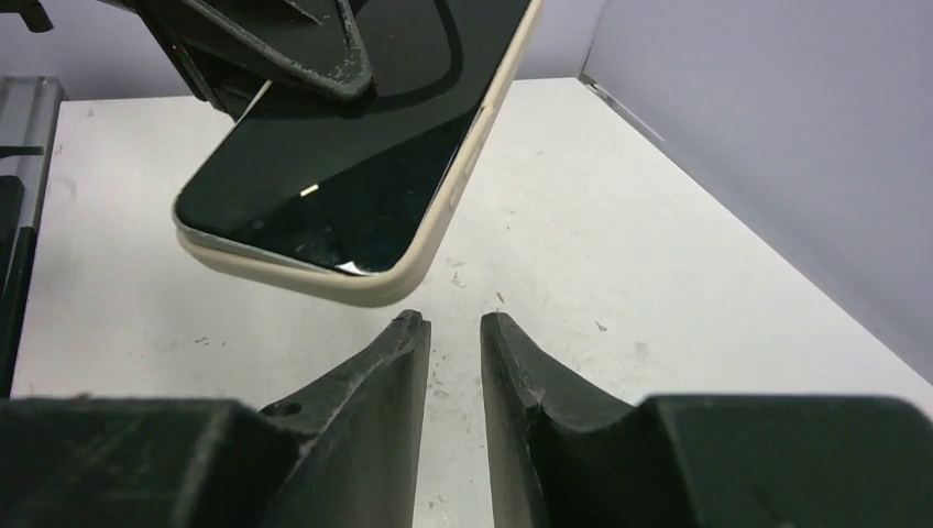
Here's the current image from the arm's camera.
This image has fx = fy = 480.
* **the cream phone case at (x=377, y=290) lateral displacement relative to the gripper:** 1.8cm left
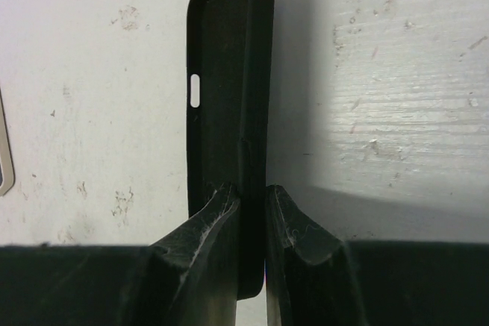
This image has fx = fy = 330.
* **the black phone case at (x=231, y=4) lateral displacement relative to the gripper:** 1.1cm left
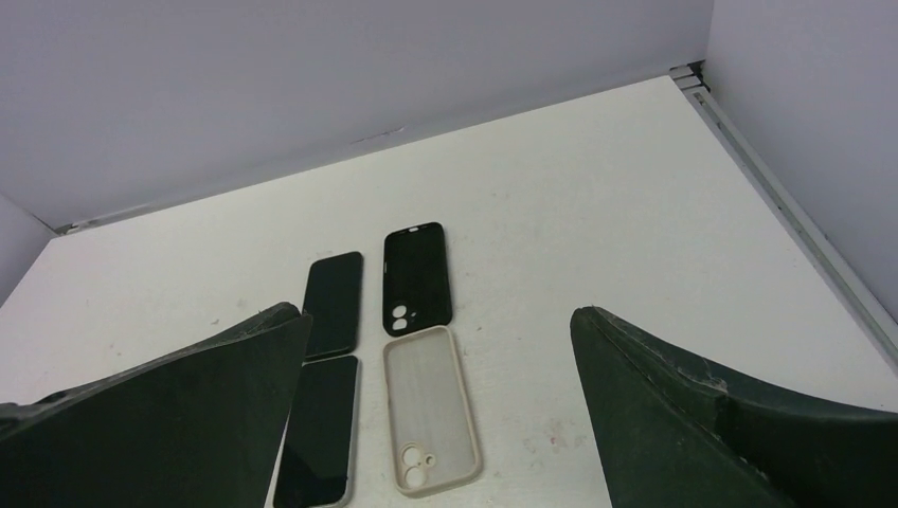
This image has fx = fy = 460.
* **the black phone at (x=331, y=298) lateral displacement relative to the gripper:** 13.0cm left
